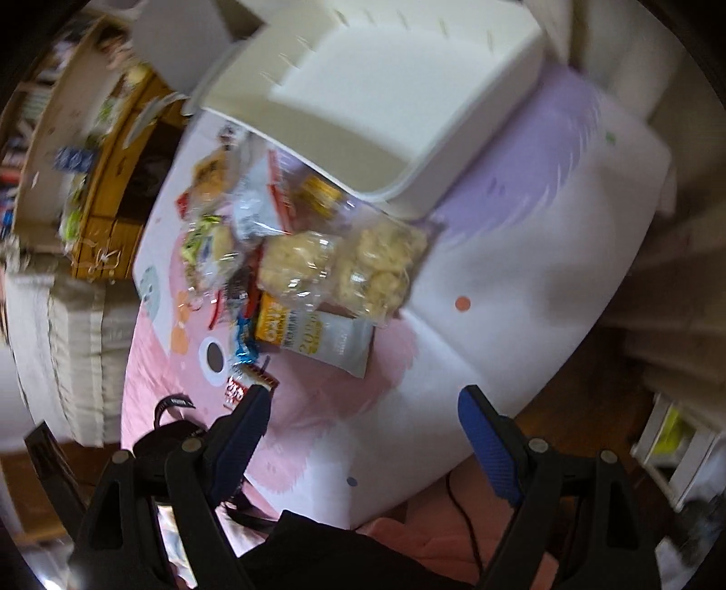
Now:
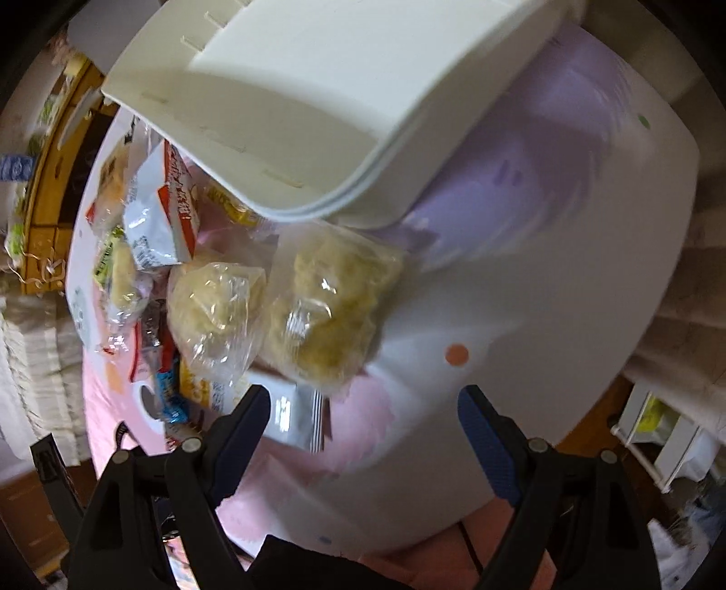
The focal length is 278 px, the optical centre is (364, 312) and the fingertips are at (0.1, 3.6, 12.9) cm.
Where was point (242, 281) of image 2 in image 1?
[330, 242]
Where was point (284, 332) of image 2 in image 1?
[350, 281]
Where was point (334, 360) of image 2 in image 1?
[381, 301]
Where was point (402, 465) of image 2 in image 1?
[423, 394]
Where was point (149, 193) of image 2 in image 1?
[260, 186]
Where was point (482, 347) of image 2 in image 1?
[479, 300]
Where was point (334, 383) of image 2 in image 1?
[379, 319]
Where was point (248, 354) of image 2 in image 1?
[323, 297]
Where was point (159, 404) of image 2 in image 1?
[227, 355]
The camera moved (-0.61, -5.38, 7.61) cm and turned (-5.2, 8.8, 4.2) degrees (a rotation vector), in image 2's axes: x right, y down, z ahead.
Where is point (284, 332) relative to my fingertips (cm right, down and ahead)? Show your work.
Same point in image 1: (350, 281)
Lens distortion: small
Corrected for the turn = (350, 281) rotated by (5.2, -8.8, -4.2) degrees = (303, 257)
Parallax in y = 257 - 332 = -75 px
Pixels from centre = 257 - 312 = -55 px
Depth = (focal length · move down - pixels from centre · move ahead) / parallax = (278 · (-5.38) - (-55) · 7.61) / (-75) = (-1495.64 - (-418.55)) / (-75) = -1077.09 / (-75) = 14.4 cm
Right of the camera ≈ -4.3 cm
Down from the camera ≈ 1.0 cm
From the fingertips = (right, down, depth) - fingertips = (-4.3, 1.0, 14.4) - (0.1, 3.6, 12.9) = (-4.4, -2.6, 1.5) cm
Would the fingertips close on that exact spot? no
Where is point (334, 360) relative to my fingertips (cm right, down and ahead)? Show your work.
Same point in image 1: (381, 301)
Lens distortion: small
Corrected for the turn = (381, 301) rotated by (5.2, -8.8, -4.2) degrees = (336, 276)
Parallax in y = 276 - 360 = -84 px
Pixels from centre = 276 - 312 = -36 px
Depth = (focal length · move down - pixels from centre · move ahead) / parallax = (278 · (-5.38) - (-36) · 7.61) / (-84) = (-1495.64 - (-273.96)) / (-84) = -1221.68 / (-84) = 14.5 cm
Right of the camera = (x - centre x) · depth / focal length = (334 - 364) · 14.5 / 278 = -1.6 cm
Down from the camera = (y - centre y) · depth / focal length = (360 - 312) · 14.5 / 278 = 2.5 cm
From the fingertips = (right, down, depth) - fingertips = (-1.6, 2.5, 14.5) - (0.1, 3.6, 12.9) = (-1.7, -1.1, 1.6) cm
Would the fingertips close on that exact spot? no
